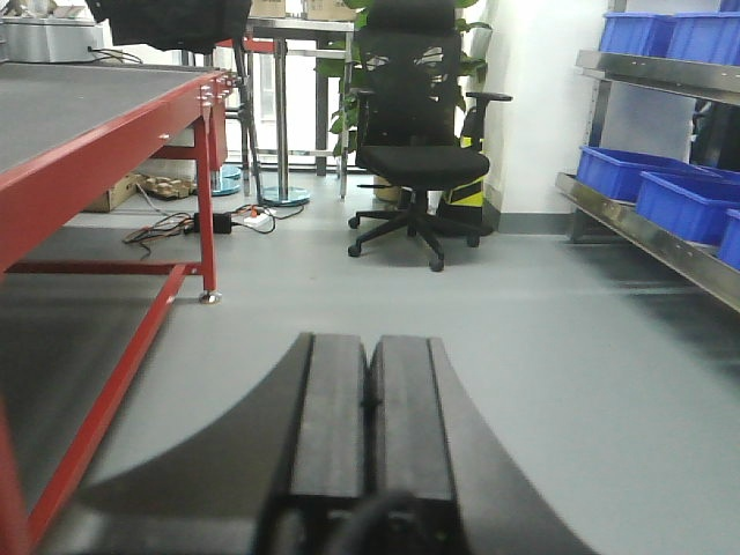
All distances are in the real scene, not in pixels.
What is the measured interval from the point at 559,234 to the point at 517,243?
0.301 metres

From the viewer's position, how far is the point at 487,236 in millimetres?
2845

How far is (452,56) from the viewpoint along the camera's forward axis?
2.634 metres

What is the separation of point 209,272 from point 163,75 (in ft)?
2.228

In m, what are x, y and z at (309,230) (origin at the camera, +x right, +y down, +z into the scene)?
(-0.247, -0.097, 2.813)

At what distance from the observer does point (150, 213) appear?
9.726ft

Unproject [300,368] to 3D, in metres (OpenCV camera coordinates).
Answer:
(-0.011, 0.022, 0.106)

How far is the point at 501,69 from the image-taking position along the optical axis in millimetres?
2865

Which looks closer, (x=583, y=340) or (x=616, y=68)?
(x=583, y=340)

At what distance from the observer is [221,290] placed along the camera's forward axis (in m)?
2.161

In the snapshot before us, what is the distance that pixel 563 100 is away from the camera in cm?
267.3

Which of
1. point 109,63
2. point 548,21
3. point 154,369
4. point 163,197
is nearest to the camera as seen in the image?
point 154,369

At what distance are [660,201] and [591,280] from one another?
0.488 meters

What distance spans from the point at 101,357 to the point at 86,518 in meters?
1.818

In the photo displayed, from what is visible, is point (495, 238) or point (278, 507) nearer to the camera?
point (278, 507)

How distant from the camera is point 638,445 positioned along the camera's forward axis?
144.2 cm

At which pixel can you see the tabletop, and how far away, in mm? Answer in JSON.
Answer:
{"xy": [58, 110], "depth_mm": 1126}

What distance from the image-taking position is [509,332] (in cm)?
195.3
